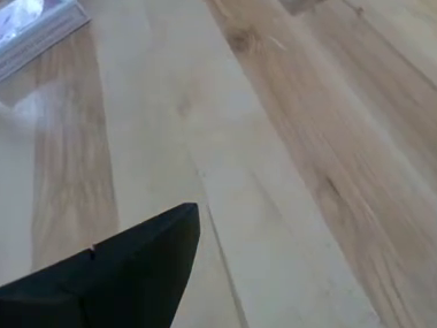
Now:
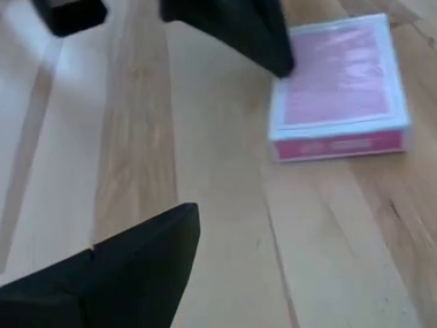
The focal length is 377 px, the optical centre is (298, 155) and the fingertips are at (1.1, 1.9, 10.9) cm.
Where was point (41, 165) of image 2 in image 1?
out of view
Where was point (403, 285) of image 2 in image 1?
[346, 263]
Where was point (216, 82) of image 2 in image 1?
[147, 84]
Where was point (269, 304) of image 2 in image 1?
[217, 307]
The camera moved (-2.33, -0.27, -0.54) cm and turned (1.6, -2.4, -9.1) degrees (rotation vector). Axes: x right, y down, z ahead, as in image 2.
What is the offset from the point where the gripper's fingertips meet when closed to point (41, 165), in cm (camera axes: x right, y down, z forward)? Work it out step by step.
In image 1: out of view, so can't triangulate
Depth ≈ 22.4 cm
Right of the camera = (x - centre x) * depth / focal length = (41 - 298) * 22.4 / 377 = -15.3 cm
Down from the camera = (y - centre y) * depth / focal length = (165 - 155) * 22.4 / 377 = 0.6 cm
From the fingertips = (right, down, depth) - fingertips = (-15.3, 0.6, 22.4) - (1.1, 1.9, 10.9) = (-16.4, -1.3, 11.5) cm
Would closing now pinch that exact spot? no
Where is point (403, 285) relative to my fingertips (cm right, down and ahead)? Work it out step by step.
In image 1: (346, 263)
Lens distortion: small
Without the rotation = (346, 263) rotated by (-1.6, 2.4, 9.1) degrees = (344, 283)
Parallax in x = 344 - 403 = -59 px
Pixels from centre = 344 - 298 = 46 px
Depth = (focal length * move right - pixels from centre * move ahead) / parallax = (377 * (-2.33) - 46 * (-0.54)) / (-59) = (-878.41 - (-24.84)) / (-59) = -853.57 / (-59) = 14.5 cm
Right of the camera = (x - centre x) * depth / focal length = (403 - 298) * 14.5 / 377 = 4.0 cm
Down from the camera = (y - centre y) * depth / focal length = (285 - 155) * 14.5 / 377 = 5.0 cm
From the fingertips = (right, down, depth) - fingertips = (4.0, 5.0, 14.5) - (1.1, 1.9, 10.9) = (2.9, 3.1, 3.6) cm
Would closing now pinch that exact spot? no
